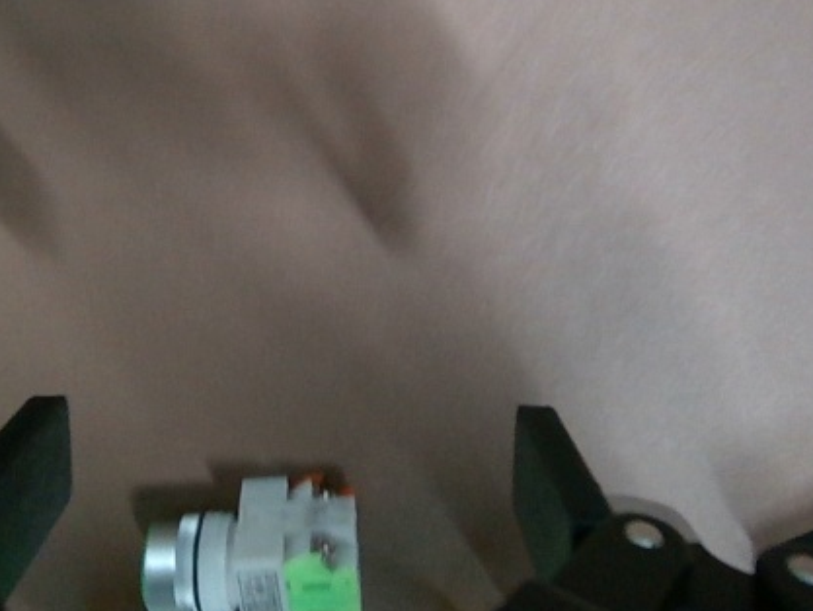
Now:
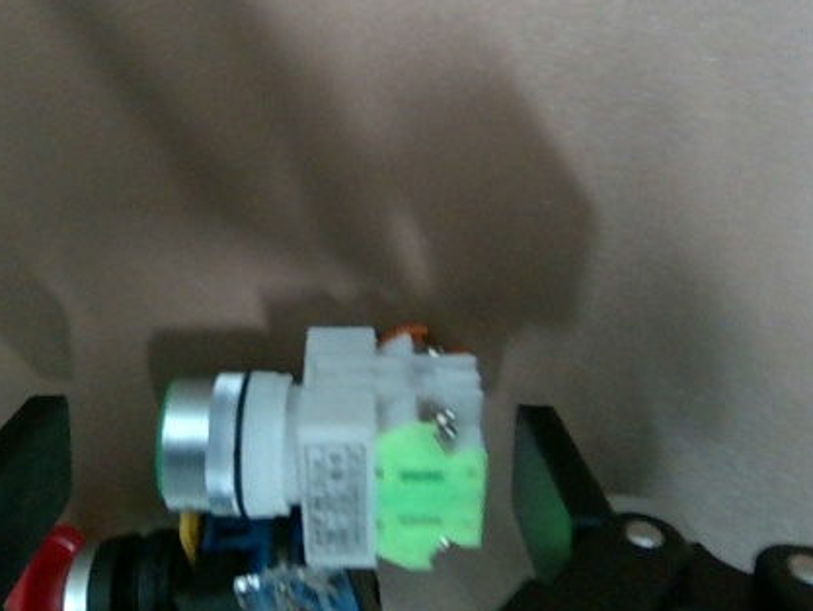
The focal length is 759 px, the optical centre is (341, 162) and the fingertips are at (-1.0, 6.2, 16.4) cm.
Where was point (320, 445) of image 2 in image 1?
[246, 572]
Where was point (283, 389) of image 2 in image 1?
[225, 528]
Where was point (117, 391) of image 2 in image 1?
[113, 530]
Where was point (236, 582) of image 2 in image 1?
out of view
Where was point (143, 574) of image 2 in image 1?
out of view
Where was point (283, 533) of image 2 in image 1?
out of view
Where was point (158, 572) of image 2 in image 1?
out of view
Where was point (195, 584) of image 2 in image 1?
out of view
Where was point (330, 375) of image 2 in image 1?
[254, 519]
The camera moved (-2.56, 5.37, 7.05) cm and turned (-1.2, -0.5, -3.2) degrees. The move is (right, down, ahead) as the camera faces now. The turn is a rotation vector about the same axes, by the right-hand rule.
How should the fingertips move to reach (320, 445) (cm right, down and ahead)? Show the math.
Match in image 1: (246, 572)
Lens distortion: small
Corrected for the turn = (246, 572) rotated by (1.2, 0.5, 3.2) degrees = (232, 546)
Shift in y = 546 - 445 = 101 px
Pixels from centre = 546 - 162 = 384 px
Depth = (focal length · move down - pixels from centre · move ahead) / shift = (759 · 5.37 - 384 · 7.05) / 101 = (4075.83 - 2707.2) / 101 = 1368.63 / 101 = 13.6 cm
Right of the camera = (x - centre x) · depth / focal length = (320 - 341) · 13.6 / 759 = -0.4 cm
Down from the camera = (y - centre y) · depth / focal length = (445 - 162) · 13.6 / 759 = 5.1 cm
From the fingertips = (right, down, depth) - fingertips = (-0.4, 5.1, 13.6) - (-1.0, 6.2, 16.4) = (0.6, -1.1, -2.8) cm
Would closing now pinch that exact spot? maybe
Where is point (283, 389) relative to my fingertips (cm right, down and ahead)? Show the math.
Match in image 1: (225, 528)
Lens distortion: small
Corrected for the turn = (225, 528) rotated by (1.2, 0.5, 3.2) degrees = (213, 501)
Shift in y = 501 - 389 = 112 px
Pixels from centre = 501 - 162 = 339 px
Depth = (focal length · move down - pixels from centre · move ahead) / shift = (759 · 5.37 - 339 · 7.05) / 112 = (4075.83 - 2389.95) / 112 = 1685.88 / 112 = 15.1 cm
Right of the camera = (x - centre x) · depth / focal length = (283 - 341) · 15.1 / 759 = -1.2 cm
Down from the camera = (y - centre y) · depth / focal length = (389 - 162) · 15.1 / 759 = 4.5 cm
From the fingertips = (right, down, depth) - fingertips = (-1.2, 4.5, 15.1) - (-1.0, 6.2, 16.4) = (-0.2, -1.7, -1.3) cm
Would closing now pinch that exact spot? no
